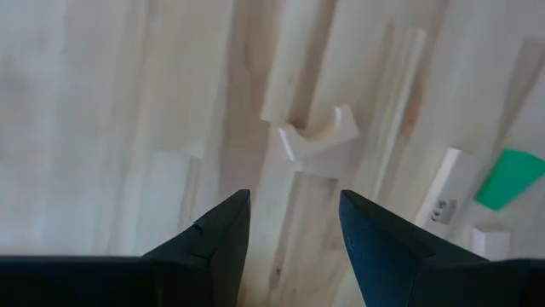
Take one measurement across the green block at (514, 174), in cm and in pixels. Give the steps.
Physical size ≈ 6.6 cm
Edge pixels: (494, 210), (528, 153)
Apparent size = sqrt((528 - 494)^2 + (210 - 153)^2) = 66 px
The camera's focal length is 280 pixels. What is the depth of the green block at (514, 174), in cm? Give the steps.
Distance from the camera = focal length * physical size / apparent size = 280 * 6.6 / 66 = 28.0 cm
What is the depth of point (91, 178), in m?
0.259
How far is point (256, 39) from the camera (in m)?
0.246
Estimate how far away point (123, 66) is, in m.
0.242
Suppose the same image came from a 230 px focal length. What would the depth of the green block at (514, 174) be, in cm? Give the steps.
Distance from the camera = focal length * physical size / apparent size = 230 * 6.6 / 66 = 23.0 cm
